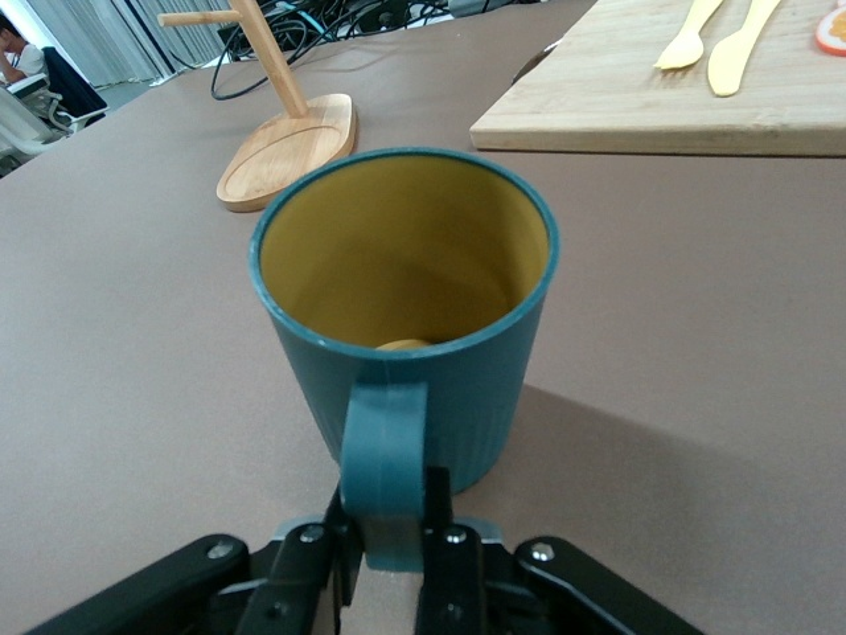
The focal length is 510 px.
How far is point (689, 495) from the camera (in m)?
0.16
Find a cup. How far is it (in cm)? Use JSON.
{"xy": [403, 263], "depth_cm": 19.5}
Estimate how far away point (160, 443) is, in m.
0.27
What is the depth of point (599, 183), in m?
0.30
